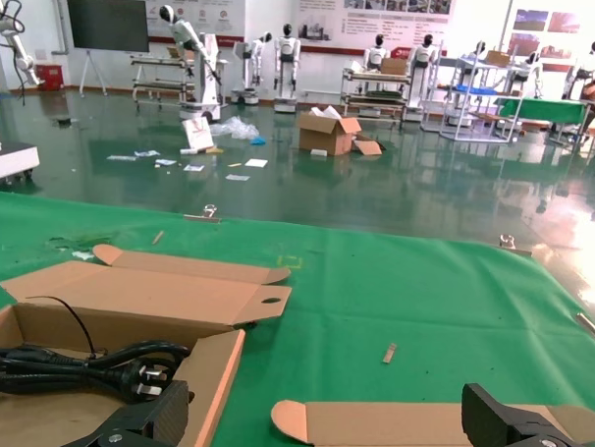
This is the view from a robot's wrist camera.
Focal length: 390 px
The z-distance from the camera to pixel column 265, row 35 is 5.47 m.
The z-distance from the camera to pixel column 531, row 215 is 2.89 m.
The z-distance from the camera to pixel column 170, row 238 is 0.68 m.
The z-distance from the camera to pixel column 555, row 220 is 2.83 m.
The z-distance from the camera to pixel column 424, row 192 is 3.28 m.
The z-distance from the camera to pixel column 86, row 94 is 5.92 m.
